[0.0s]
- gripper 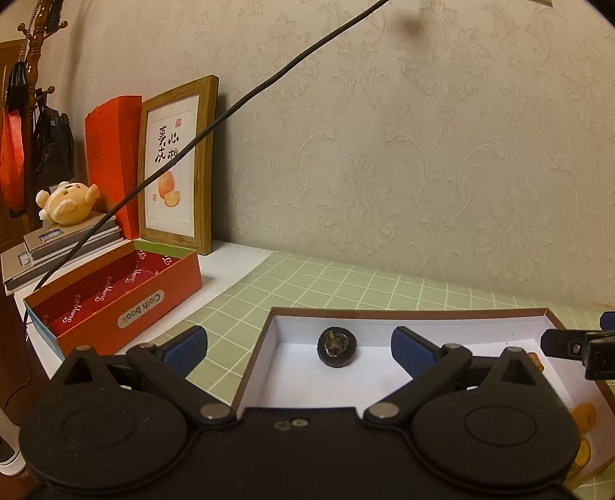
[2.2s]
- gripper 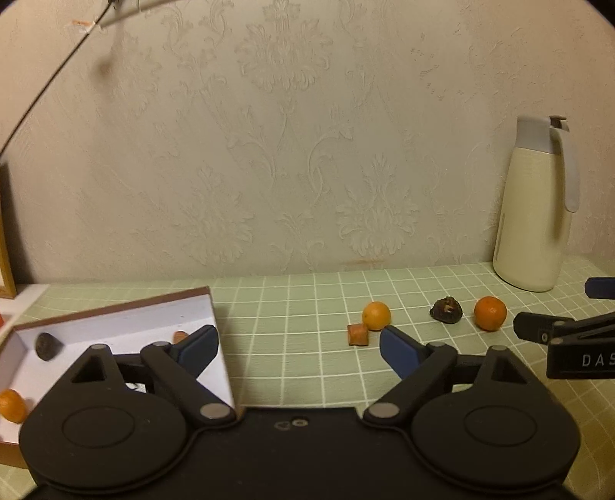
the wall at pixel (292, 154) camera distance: 40.1cm.
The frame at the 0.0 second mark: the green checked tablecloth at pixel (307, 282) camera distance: 41.1cm.
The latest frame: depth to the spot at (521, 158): 30.9cm.
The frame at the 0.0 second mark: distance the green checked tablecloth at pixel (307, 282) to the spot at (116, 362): 34.0cm.
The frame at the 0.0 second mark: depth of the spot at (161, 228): 58.2cm.
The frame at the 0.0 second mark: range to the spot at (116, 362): 7.9cm.
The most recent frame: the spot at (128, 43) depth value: 30.5cm.
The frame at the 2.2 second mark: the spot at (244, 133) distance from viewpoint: 38.7cm.
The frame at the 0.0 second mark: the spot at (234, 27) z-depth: 41.1cm.
